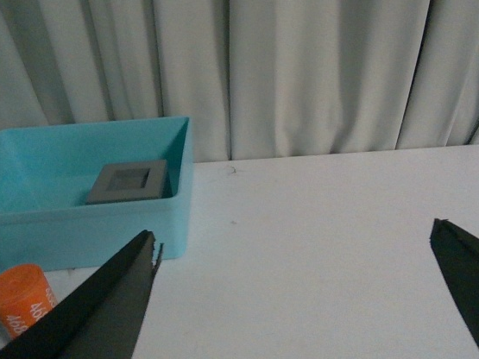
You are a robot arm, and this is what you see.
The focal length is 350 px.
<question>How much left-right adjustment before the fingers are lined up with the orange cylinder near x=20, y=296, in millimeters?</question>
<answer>Left by 213 millimeters.</answer>
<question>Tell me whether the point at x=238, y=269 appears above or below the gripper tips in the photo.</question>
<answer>Below.</answer>
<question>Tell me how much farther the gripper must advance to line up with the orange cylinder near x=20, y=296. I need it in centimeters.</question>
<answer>12 centimeters.</answer>
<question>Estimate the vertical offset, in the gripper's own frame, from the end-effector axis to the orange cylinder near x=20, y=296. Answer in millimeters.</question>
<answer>Down by 189 millimeters.</answer>
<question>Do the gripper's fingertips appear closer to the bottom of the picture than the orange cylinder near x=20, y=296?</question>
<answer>No.</answer>
